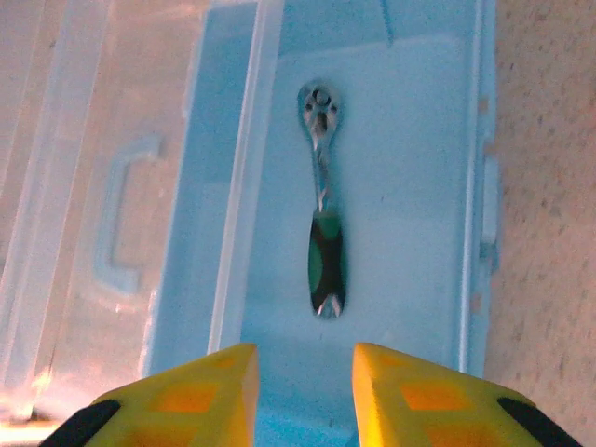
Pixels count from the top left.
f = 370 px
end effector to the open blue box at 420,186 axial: 14.2 cm
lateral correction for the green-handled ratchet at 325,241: right
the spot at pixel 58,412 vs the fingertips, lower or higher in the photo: lower
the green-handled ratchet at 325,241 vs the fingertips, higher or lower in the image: higher
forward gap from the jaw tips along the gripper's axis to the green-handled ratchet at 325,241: 12.6 cm
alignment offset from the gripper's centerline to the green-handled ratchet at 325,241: right: 1.4 cm, down: 3.3 cm
